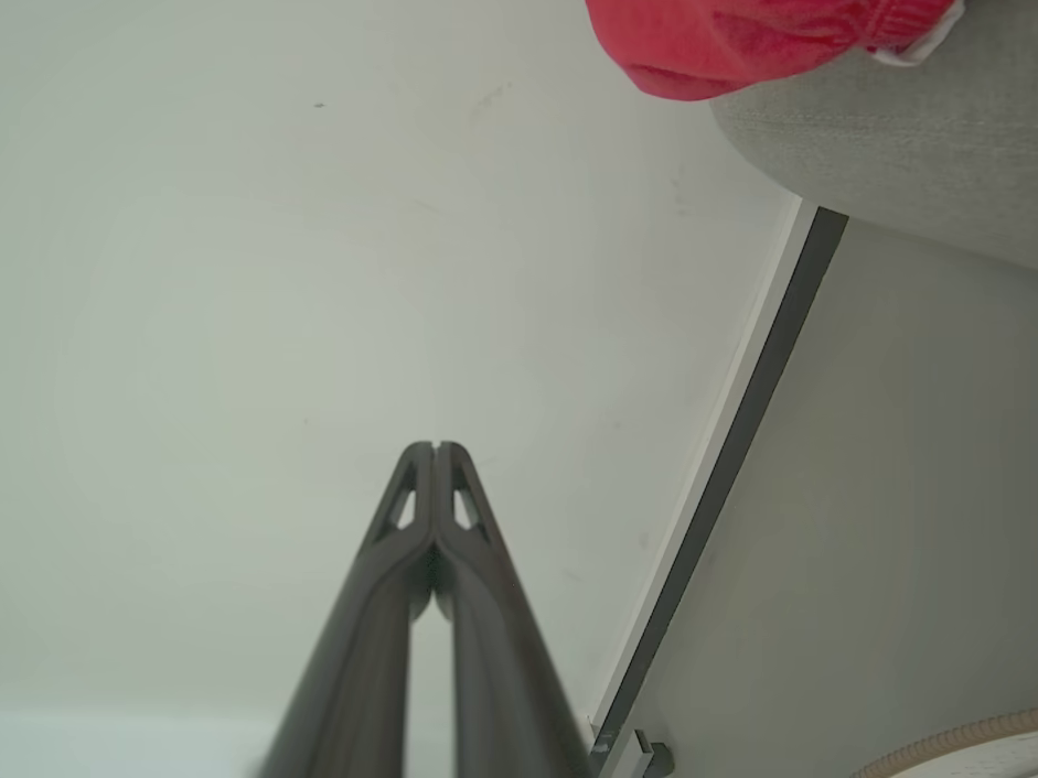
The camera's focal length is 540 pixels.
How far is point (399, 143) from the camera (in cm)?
54.3
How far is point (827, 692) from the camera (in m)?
0.588
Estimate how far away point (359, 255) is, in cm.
59.7
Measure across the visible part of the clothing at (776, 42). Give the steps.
Actual span ≈ 11.0 cm
Edge pixels: (600, 42), (912, 42)
Span in the image = 912 - 600 = 312 px
